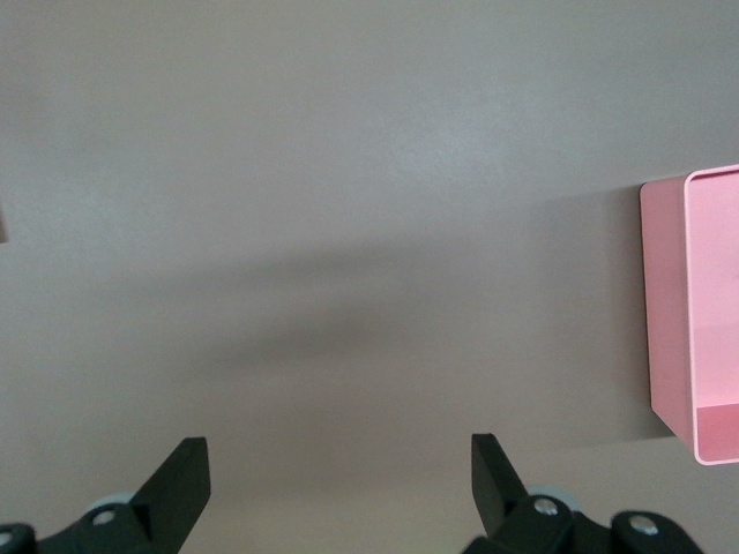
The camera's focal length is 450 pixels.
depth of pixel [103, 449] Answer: I'd say 644 mm.
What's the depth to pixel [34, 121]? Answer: Roughly 562 mm from the viewpoint.
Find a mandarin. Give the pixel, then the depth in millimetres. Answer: I can't answer that: there isn't a mandarin in the photo.
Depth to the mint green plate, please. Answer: I'd need a view that shows the mint green plate, and this one doesn't.
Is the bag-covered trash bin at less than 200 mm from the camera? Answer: I'd need a view that shows the bag-covered trash bin, and this one doesn't.
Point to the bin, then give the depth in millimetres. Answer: [704, 347], 566 mm
